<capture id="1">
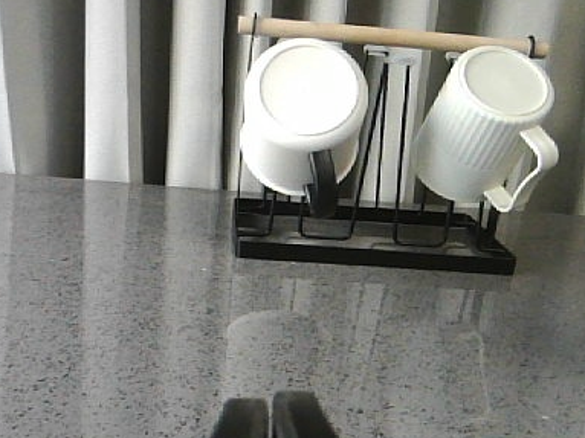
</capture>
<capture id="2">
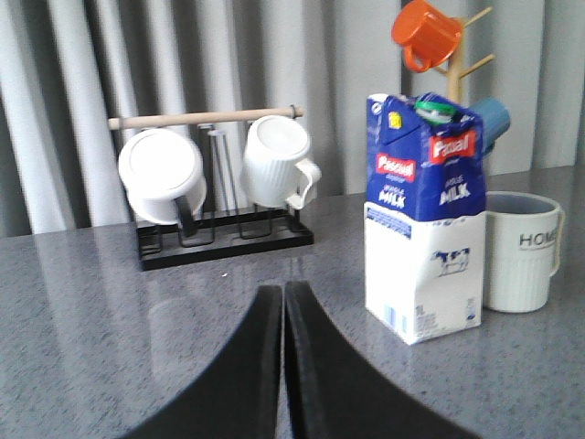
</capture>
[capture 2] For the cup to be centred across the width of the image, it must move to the left.
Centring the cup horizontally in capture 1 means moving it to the left.
